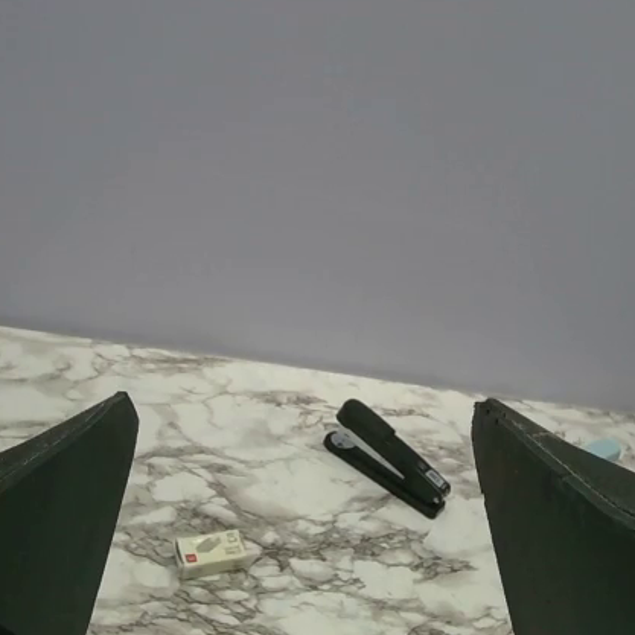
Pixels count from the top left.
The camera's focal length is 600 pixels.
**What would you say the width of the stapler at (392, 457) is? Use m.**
0.054 metres, roughly.

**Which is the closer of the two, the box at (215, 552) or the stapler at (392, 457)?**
Going with the box.

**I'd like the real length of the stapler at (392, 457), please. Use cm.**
13.9 centimetres end to end.

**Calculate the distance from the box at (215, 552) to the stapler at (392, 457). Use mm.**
It comes to 215 millimetres.

